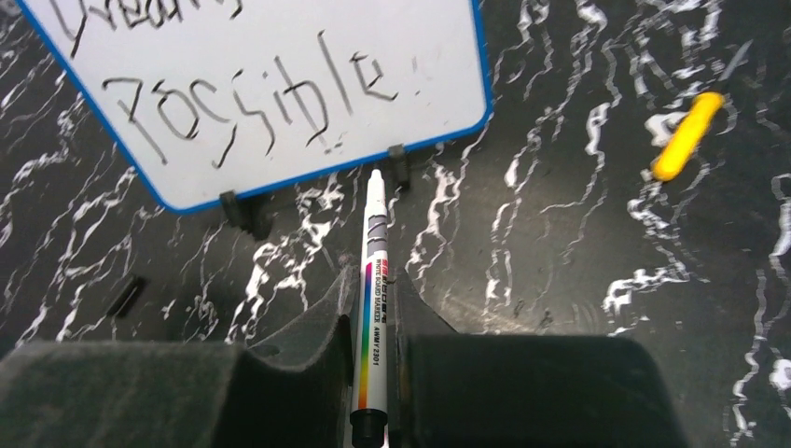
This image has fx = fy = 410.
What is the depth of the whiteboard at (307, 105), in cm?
31.8
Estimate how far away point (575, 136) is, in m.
0.345
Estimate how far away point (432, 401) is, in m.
0.031
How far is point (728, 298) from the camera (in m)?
0.282
